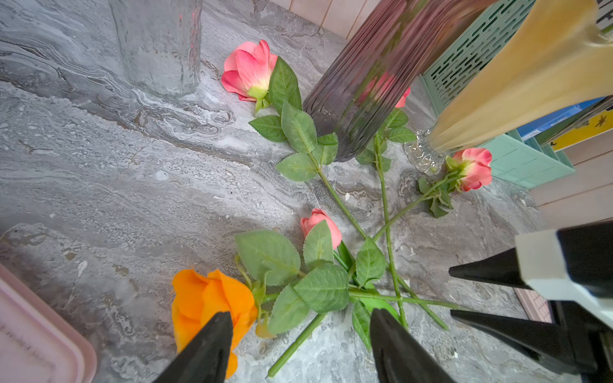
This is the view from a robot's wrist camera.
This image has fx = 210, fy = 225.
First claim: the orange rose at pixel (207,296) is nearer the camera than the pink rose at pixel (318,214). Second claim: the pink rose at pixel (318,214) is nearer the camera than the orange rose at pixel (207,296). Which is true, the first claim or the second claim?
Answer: the first claim
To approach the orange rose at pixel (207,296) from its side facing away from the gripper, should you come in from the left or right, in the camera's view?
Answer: left
